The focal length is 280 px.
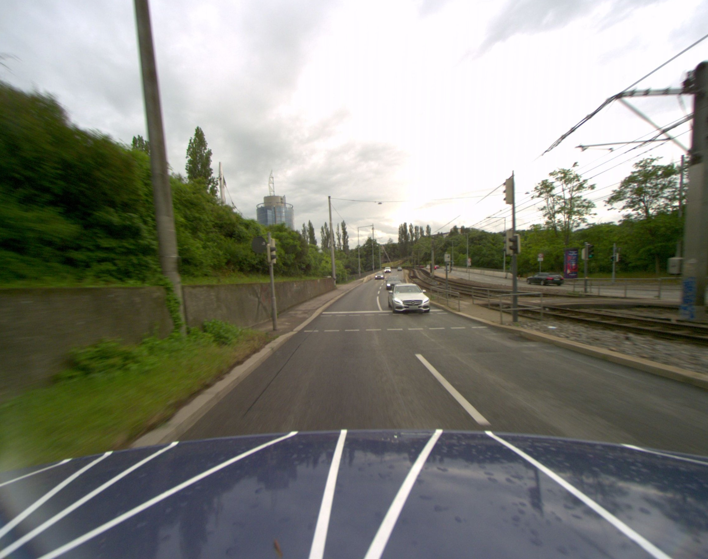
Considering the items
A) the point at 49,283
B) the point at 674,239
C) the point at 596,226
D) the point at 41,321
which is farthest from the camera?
the point at 596,226

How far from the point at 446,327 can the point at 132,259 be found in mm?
9937

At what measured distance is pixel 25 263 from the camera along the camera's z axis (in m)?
4.51

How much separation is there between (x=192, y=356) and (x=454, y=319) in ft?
34.4

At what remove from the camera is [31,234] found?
14.0 feet

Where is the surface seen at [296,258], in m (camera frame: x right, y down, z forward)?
(-4.63, -1.62, 22.29)

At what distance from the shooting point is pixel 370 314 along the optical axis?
15217mm

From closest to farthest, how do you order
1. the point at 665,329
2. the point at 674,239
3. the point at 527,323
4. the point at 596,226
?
the point at 665,329, the point at 527,323, the point at 674,239, the point at 596,226

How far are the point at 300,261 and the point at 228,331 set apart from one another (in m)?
16.9

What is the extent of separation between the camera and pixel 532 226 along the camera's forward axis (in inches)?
1705

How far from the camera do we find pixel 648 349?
20.9 feet

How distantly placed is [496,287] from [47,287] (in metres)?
32.1

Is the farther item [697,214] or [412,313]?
[412,313]

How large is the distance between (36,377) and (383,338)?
7.49 metres

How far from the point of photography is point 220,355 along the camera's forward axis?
6029 mm

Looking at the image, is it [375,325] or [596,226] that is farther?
[596,226]

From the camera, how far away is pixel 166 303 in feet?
19.2

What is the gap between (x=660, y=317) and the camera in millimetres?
9969

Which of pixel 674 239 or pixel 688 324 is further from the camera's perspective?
pixel 674 239

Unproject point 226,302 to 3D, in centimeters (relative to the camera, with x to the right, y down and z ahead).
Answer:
(-400, 71, 862)

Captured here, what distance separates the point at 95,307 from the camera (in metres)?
4.24

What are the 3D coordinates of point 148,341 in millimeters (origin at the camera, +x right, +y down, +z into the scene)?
(-3981, 1198, 5251)

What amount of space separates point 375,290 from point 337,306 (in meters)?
15.1
